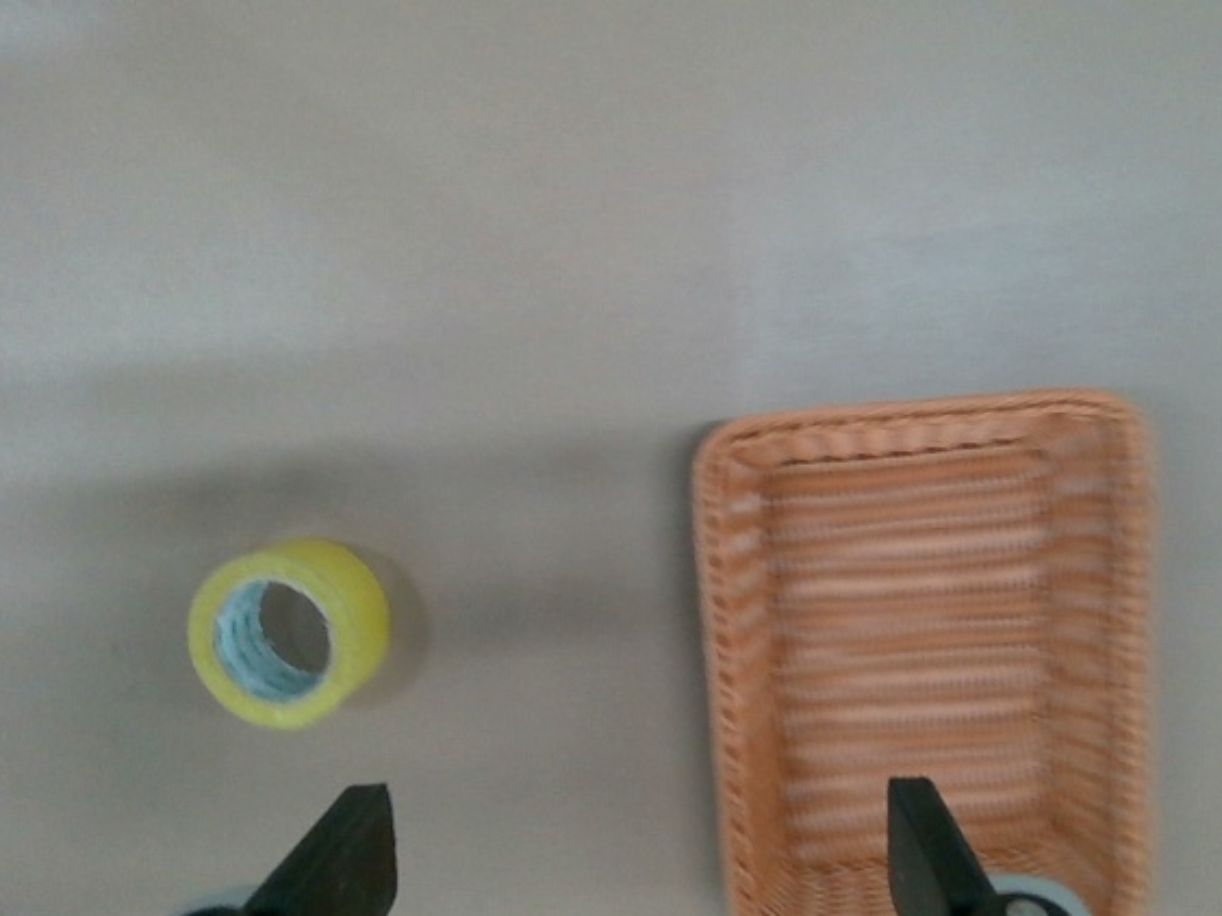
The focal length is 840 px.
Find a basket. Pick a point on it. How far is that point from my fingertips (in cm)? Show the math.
Where the fingertips would meet: pixel (642, 795), depth ≈ 16.4 cm
Basket: pixel (921, 571), depth ≈ 52.4 cm
Forward = object depth − fingertip depth = 52.4 − 16.4 = 36.0 cm
Right of the fingertips ≈ 15.0 cm
Down from the fingertips ≈ -0.8 cm
Total distance = √(forward² + right² + down²) = √(36.0² + 15.0² + (-0.8)²) = 39.0 cm
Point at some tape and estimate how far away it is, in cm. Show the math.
Position in the image: (289, 617)
Opposite edges: (252, 555), (329, 710)
Size in the image = √((329 − 252)² + (710 − 555)²) = 173 px
Real size ≈ 10.5 cm
Depth = focal length × real size ÷ size in the image = 840 × 10.5 ÷ 173 = 51.0 cm
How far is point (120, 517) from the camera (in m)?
0.549
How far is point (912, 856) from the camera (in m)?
0.132
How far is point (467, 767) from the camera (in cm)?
56.0
